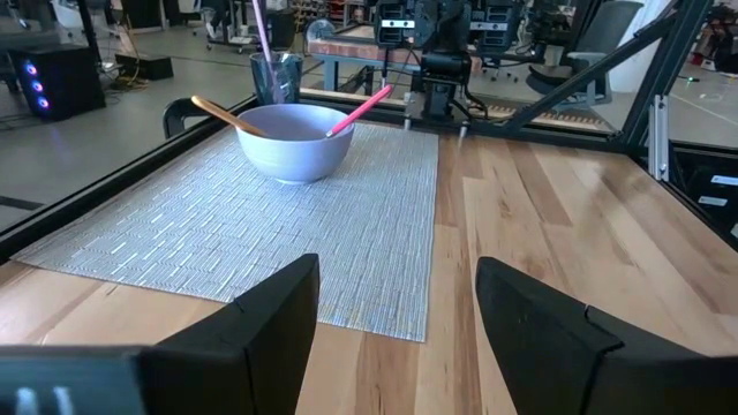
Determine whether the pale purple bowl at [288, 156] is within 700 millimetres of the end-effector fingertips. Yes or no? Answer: yes
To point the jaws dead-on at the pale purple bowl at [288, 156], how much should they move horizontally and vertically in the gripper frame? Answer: 107 millimetres left / 32 millimetres down
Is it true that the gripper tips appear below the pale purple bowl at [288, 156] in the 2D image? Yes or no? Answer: yes
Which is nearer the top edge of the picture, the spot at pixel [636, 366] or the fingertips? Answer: the fingertips
